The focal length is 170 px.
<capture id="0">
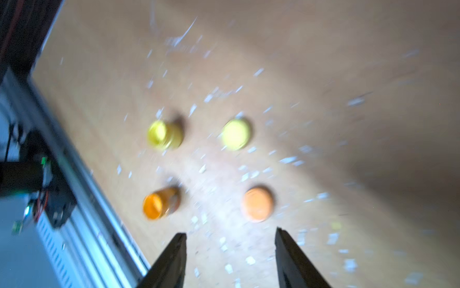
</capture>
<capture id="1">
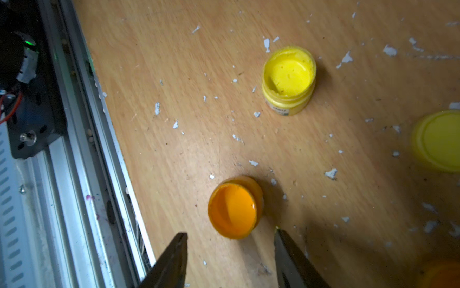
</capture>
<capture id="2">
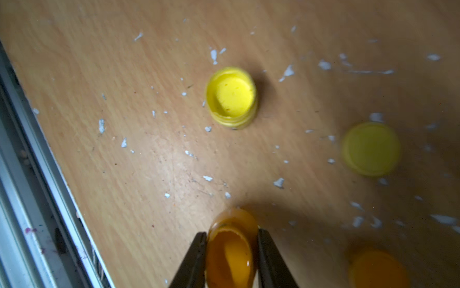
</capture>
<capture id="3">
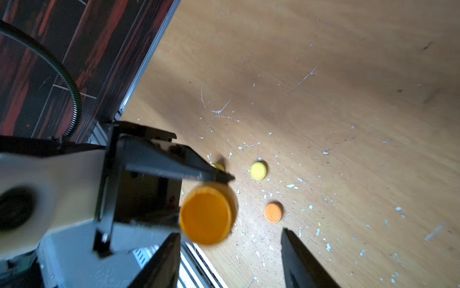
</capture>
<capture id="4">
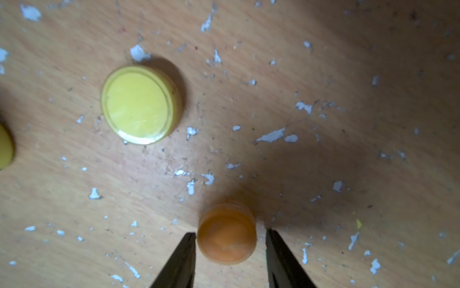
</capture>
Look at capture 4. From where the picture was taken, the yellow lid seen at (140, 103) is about 3 inches away.
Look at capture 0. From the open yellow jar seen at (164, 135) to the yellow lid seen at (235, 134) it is 4 inches.
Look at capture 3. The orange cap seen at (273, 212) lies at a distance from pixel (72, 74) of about 26 inches.
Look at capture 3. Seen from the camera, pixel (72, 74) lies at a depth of 20 inches.
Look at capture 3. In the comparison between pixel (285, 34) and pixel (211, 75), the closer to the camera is pixel (285, 34).
